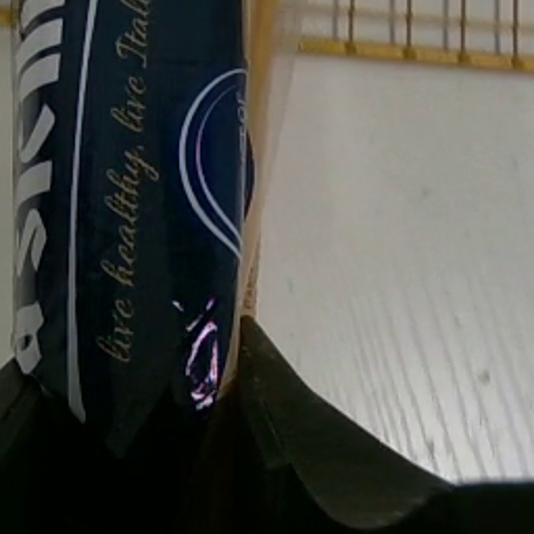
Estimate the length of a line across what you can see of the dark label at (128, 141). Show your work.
Real size ~ 3.4 cm
Edges: (15, 141), (245, 141)
Size in pixels = 245 - 15 = 230 px
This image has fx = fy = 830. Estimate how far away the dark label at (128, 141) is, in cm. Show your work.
Distance from the camera = focal length * real size / size in pixels = 830 * 3.4 / 230 = 12.3 cm
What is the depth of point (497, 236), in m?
0.191
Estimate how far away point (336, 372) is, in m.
0.184
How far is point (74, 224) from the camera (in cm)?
11.3
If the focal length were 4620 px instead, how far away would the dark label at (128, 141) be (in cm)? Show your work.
Distance from the camera = focal length * real size / size in pixels = 4620 * 3.4 / 230 = 68.3 cm
